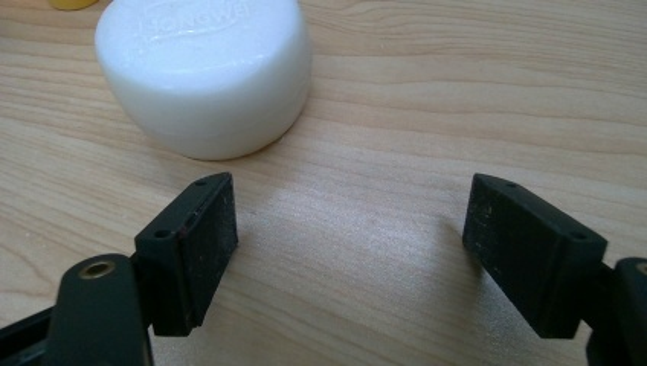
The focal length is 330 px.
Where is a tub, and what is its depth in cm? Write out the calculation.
Position in the image: (205, 72)
Endpoints: (107, 80), (309, 80)
Span in the image = 309 - 107 = 202 px
Actual span: about 6.0 cm
Distance from the camera = focal length * actual span / span in the image = 330 * 6.0 / 202 = 9.8 cm
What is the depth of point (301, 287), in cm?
9.8
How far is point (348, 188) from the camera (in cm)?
11.3
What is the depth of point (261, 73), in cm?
9.3
